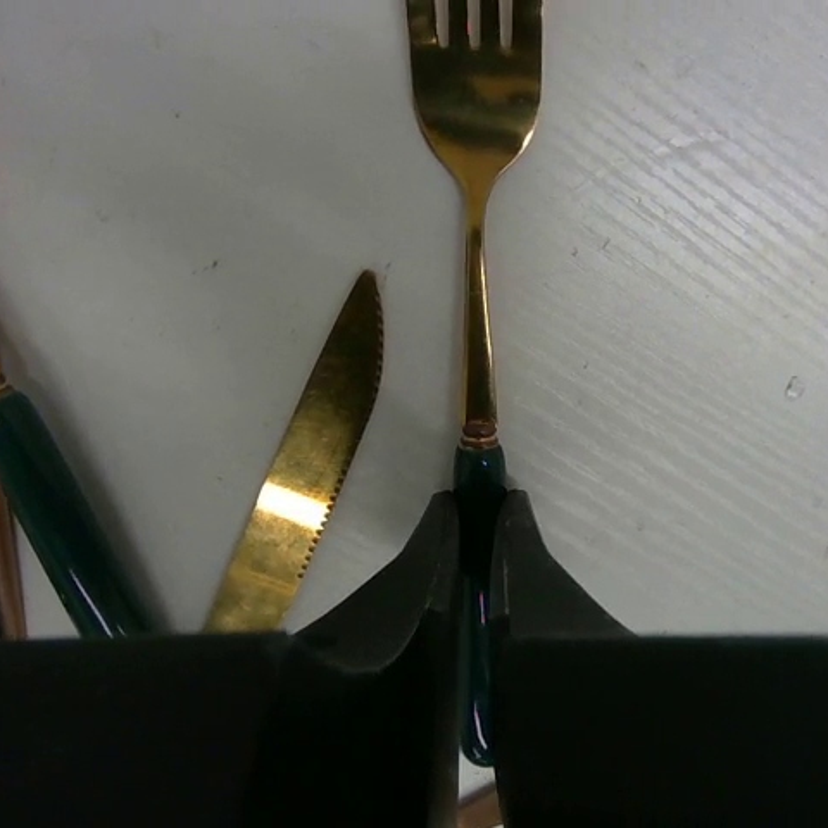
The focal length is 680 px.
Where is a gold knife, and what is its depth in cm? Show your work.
Pixel: (294, 504)
Endpoints: (279, 447), (346, 475)
Apparent size = √((346 − 279)² + (475 − 447)²) = 73 px
Actual size ≈ 1.5 cm
Depth = focal length × actual size / apparent size = 680 × 1.5 / 73 = 14.0 cm
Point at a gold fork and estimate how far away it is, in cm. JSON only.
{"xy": [478, 85], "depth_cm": 12.2}
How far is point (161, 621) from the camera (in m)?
0.160
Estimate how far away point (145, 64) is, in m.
0.123
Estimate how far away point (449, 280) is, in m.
0.136
